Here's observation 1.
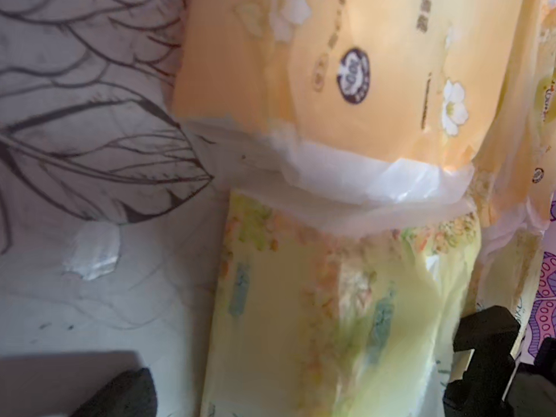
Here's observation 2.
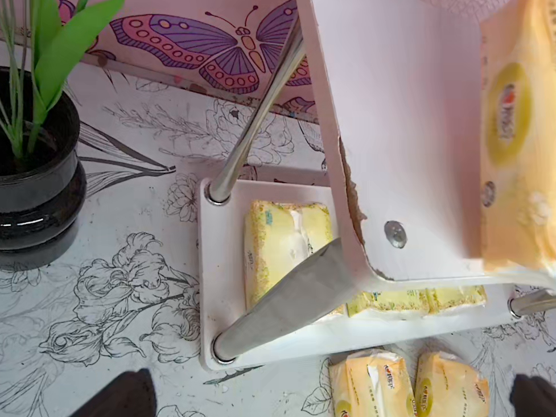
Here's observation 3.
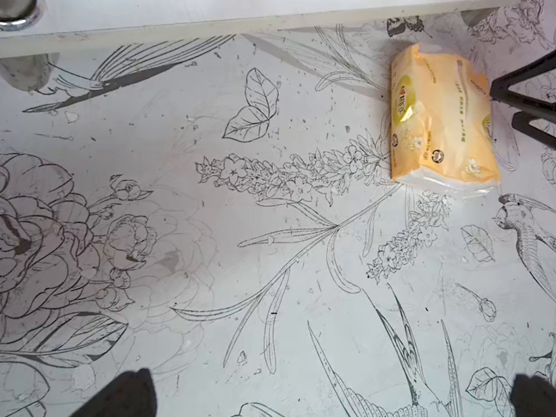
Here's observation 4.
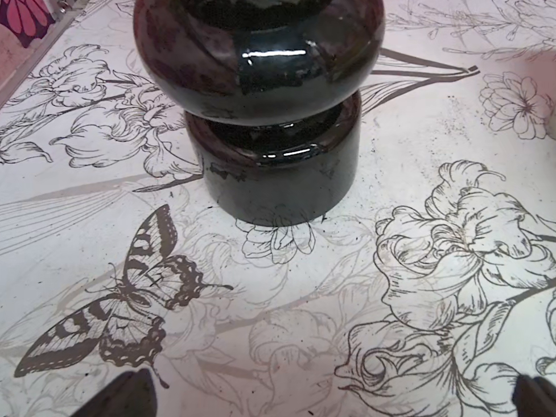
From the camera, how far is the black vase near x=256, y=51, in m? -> The distance from the camera to the black vase near x=256, y=51 is 0.132 m.
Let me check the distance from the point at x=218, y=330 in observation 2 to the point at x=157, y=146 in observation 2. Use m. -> The distance separating the point at x=218, y=330 in observation 2 and the point at x=157, y=146 in observation 2 is roughly 0.254 m.
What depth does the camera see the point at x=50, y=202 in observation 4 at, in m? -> The point at x=50, y=202 in observation 4 has a depth from the camera of 0.240 m.
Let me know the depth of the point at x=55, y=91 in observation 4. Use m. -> The depth of the point at x=55, y=91 in observation 4 is 0.300 m.
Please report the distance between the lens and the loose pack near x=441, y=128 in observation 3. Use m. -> The range from the camera to the loose pack near x=441, y=128 in observation 3 is 0.313 m.
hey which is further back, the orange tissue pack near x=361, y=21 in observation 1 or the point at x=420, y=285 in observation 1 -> Depth comparison of the orange tissue pack near x=361, y=21 in observation 1 and the point at x=420, y=285 in observation 1: the farther is the point at x=420, y=285 in observation 1.
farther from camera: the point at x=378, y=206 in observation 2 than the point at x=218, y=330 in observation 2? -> No.
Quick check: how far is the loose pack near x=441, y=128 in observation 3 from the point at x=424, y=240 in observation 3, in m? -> The Euclidean distance from the loose pack near x=441, y=128 in observation 3 to the point at x=424, y=240 in observation 3 measures 0.096 m.
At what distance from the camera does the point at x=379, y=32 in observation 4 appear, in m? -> The depth of the point at x=379, y=32 in observation 4 is 0.150 m.
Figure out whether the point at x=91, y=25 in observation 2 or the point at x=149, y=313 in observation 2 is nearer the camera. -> Comparing how far the point at x=149, y=313 in observation 2 and the point at x=91, y=25 in observation 2 are from the camera, the nearer is the point at x=91, y=25 in observation 2.
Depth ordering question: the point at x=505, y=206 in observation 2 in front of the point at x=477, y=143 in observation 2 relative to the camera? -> Yes.
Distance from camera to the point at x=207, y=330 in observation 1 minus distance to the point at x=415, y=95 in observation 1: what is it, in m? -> The camera's distance to the point at x=207, y=330 in observation 1 is greater than its distance to the point at x=415, y=95 in observation 1 by 0.028 m.
